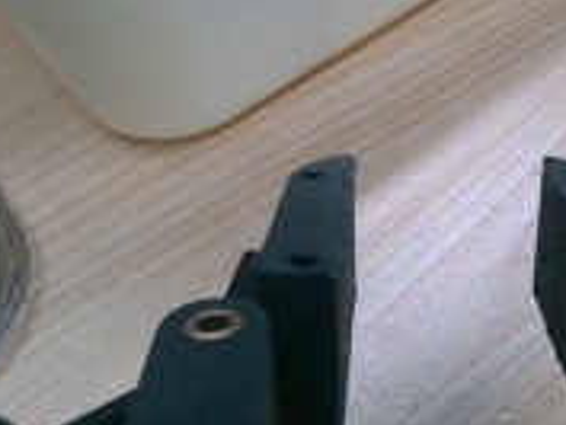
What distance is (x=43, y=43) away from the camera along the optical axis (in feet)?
0.567

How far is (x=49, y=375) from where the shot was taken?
0.473 ft

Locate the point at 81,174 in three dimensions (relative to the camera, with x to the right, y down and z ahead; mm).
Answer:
(-48, -10, 178)

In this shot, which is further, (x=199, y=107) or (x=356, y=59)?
(x=356, y=59)

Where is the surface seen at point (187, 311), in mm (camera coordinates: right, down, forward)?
(-10, 10, 75)

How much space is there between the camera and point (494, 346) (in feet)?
0.432

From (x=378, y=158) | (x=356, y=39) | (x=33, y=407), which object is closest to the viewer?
(x=33, y=407)

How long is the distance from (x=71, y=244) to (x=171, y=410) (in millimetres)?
110

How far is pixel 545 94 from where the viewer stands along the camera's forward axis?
171 mm

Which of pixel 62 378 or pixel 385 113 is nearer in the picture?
pixel 62 378

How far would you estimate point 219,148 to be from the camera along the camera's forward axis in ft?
0.577

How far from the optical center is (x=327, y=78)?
0.612ft

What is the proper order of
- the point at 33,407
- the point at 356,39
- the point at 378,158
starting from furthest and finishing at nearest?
the point at 356,39 → the point at 378,158 → the point at 33,407

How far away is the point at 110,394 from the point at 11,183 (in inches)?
2.63

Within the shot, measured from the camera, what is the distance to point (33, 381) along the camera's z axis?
144 millimetres

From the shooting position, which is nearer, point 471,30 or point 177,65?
point 177,65

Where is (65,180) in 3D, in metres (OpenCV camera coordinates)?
(-0.052, -0.008, 0.177)

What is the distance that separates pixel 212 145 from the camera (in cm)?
17.7

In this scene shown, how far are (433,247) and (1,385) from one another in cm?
9.0

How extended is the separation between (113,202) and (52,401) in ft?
0.159

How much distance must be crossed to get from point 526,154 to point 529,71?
0.031m

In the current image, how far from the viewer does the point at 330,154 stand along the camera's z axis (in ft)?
0.555
